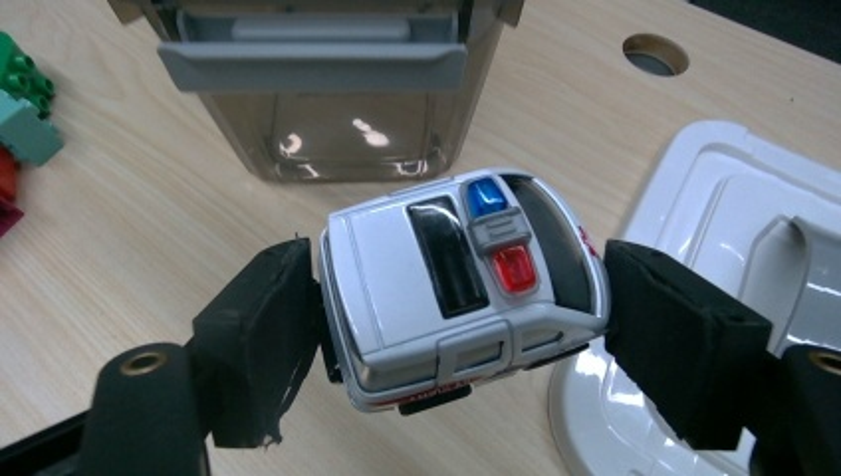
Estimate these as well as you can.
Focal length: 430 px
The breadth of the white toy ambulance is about 5.1 cm.
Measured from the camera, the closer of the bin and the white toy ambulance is the white toy ambulance.
